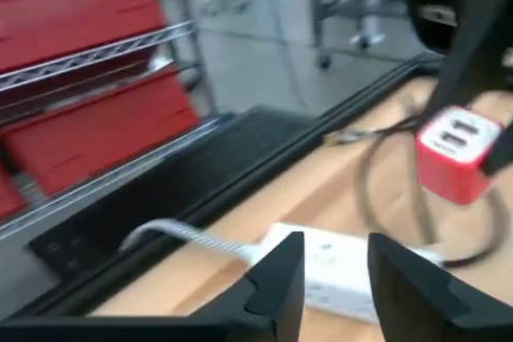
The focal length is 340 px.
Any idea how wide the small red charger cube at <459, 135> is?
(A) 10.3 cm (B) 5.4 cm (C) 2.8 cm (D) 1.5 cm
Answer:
C
